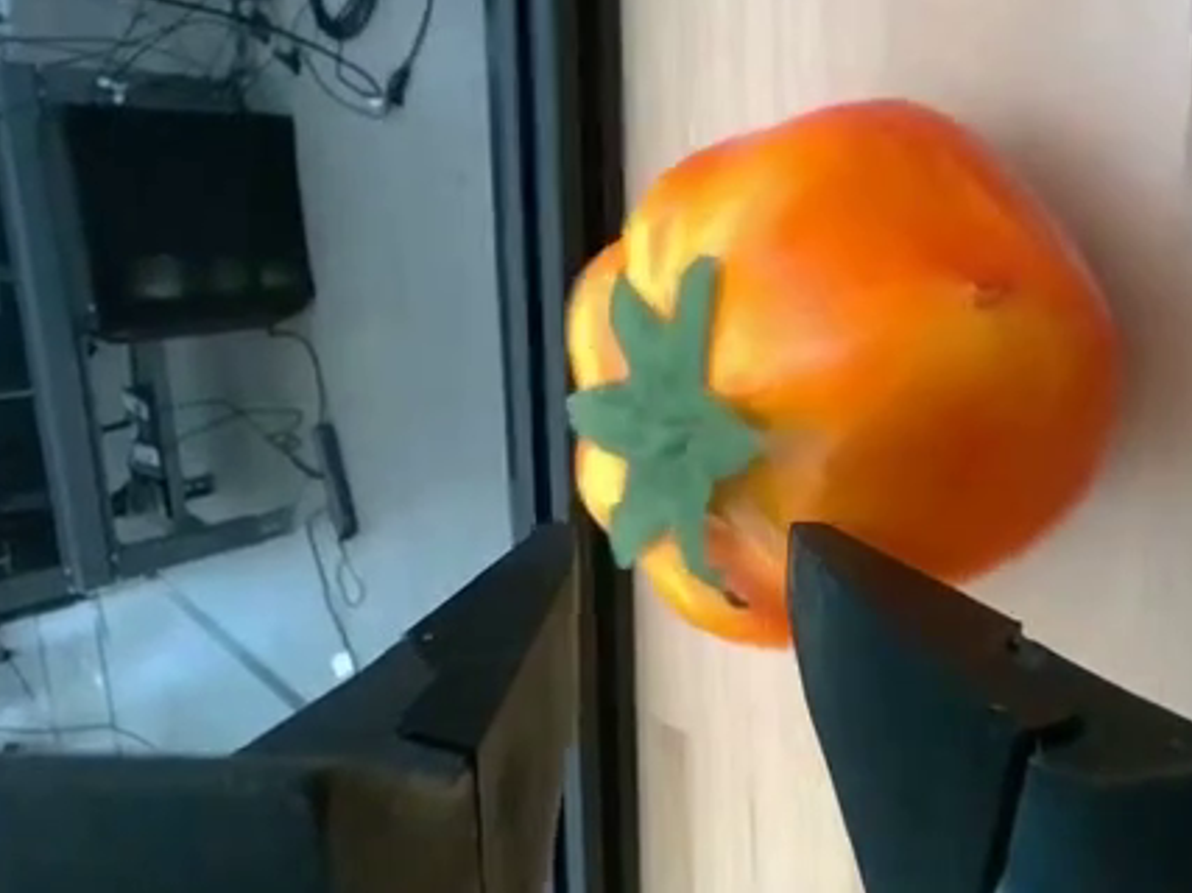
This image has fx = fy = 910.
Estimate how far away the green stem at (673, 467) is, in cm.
12.0
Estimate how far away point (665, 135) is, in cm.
19.3
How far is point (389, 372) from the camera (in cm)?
196.5
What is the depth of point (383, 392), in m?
2.00
